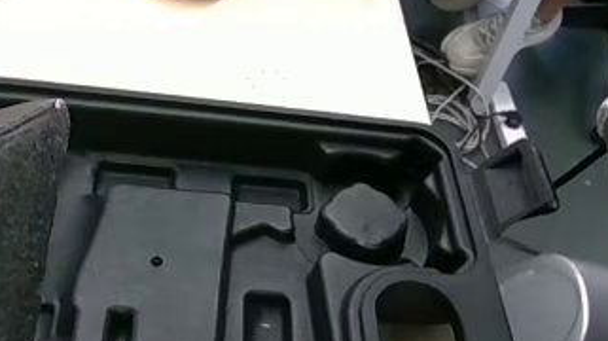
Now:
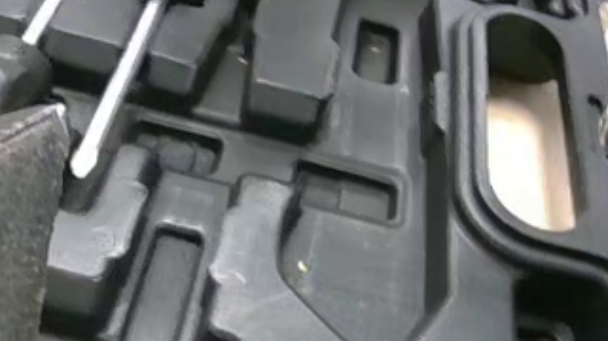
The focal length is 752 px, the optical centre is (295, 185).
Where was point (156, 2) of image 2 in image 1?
out of view
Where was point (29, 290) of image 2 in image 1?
on the gripper
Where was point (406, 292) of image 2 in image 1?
out of view
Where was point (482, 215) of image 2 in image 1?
out of view
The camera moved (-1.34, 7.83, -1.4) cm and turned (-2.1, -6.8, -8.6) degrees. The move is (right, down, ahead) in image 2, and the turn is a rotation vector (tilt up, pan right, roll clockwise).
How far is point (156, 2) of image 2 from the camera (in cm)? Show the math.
Match in image 1: out of view, so can't triangulate
Depth ~ 20.8 cm
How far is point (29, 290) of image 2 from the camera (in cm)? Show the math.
Match in image 1: it moves with the camera, so can't triangulate
Depth ~ 8.6 cm
